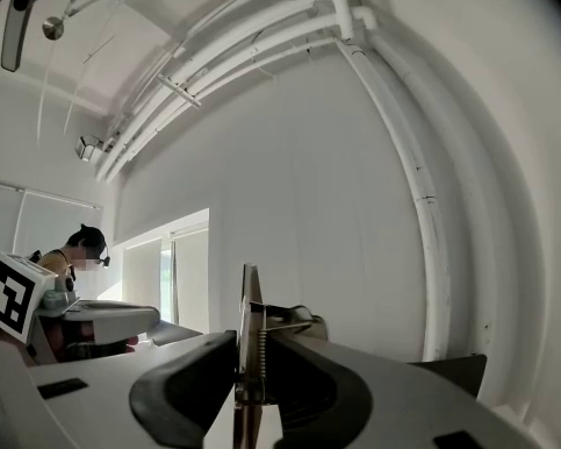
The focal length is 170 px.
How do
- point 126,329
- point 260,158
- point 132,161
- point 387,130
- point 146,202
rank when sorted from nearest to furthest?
1. point 126,329
2. point 387,130
3. point 260,158
4. point 146,202
5. point 132,161

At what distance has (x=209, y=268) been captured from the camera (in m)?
0.933

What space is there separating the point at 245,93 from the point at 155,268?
1.734 m

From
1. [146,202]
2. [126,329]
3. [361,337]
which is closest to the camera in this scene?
[126,329]

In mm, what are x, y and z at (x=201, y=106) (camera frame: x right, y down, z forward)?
(-704, -1149, 1422)

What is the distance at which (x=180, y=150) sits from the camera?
137.6 centimetres

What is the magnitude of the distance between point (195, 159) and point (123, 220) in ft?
4.676

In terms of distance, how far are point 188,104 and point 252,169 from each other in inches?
36.63

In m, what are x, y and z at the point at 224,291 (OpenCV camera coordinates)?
(-0.293, 0.357, 0.859)

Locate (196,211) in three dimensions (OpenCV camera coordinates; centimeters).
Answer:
(-55.6, -9.9, 109.2)

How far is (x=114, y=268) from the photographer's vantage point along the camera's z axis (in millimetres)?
1664

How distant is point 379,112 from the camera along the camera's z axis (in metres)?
0.756

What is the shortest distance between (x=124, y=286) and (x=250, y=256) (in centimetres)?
207.7

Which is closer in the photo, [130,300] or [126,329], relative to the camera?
[126,329]

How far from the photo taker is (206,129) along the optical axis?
4.196 feet

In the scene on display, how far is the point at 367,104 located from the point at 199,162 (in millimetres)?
1135

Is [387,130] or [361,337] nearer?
[361,337]

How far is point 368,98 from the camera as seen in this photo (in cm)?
79.6

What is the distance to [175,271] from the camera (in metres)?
1.293

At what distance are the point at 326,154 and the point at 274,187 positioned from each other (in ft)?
0.982

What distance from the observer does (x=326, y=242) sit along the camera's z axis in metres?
0.731

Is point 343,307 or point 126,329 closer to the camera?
point 126,329

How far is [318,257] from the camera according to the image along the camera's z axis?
2.391ft
